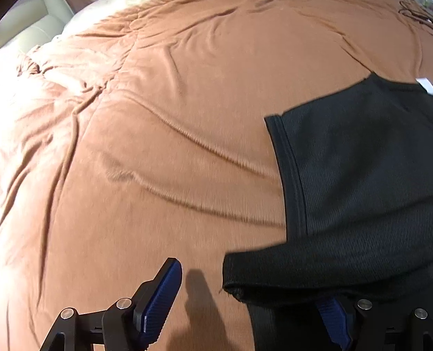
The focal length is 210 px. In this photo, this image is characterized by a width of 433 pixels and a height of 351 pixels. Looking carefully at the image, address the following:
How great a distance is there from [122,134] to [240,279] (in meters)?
0.197

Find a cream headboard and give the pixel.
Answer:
(37, 21)

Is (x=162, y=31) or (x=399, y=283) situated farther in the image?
(x=162, y=31)

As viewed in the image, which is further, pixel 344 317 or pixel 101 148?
pixel 101 148

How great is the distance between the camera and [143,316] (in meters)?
0.063

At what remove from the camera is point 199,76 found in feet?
0.795

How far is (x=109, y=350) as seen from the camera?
0.141ft

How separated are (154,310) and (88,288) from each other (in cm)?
10.7

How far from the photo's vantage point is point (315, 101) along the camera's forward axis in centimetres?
16.6

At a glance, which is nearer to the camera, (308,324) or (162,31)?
(308,324)

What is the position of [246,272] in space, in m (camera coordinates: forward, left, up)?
(0.094, -0.014, -0.047)

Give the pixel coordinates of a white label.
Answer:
(427, 86)

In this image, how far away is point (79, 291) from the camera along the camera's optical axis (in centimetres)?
13.2

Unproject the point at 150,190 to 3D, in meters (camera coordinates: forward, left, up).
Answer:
(0.163, 0.052, -0.011)

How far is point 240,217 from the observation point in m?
0.131

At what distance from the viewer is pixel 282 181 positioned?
13.2cm

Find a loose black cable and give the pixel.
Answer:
(427, 20)

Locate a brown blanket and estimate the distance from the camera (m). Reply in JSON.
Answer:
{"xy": [143, 144], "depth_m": 0.197}

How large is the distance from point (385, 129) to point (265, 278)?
0.145 metres

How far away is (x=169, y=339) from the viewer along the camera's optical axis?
3.90 inches
